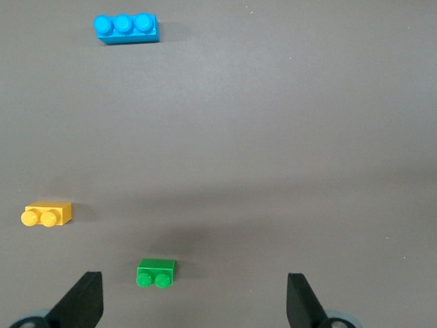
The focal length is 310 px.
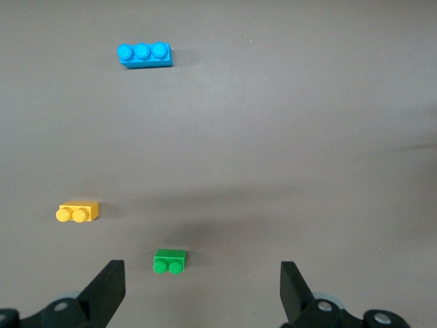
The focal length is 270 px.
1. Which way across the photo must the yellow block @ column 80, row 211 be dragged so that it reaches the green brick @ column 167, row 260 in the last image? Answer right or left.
right
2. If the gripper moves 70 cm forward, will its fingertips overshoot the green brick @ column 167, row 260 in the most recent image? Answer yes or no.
yes
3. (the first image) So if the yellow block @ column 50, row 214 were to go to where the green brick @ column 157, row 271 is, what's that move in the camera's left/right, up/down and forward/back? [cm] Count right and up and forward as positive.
(17.2, -10.4, 2.7)
